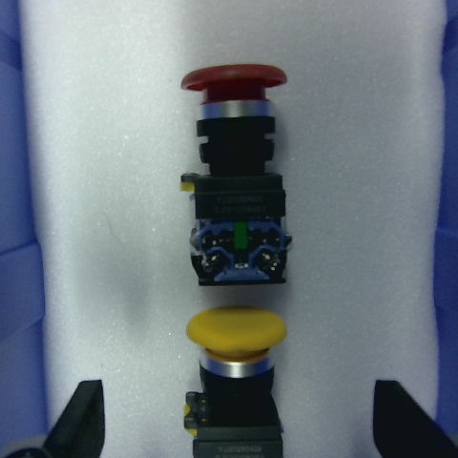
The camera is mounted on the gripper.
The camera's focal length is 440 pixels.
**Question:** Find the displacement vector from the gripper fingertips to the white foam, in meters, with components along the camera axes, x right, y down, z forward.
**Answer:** [-0.052, -0.094, 0.026]

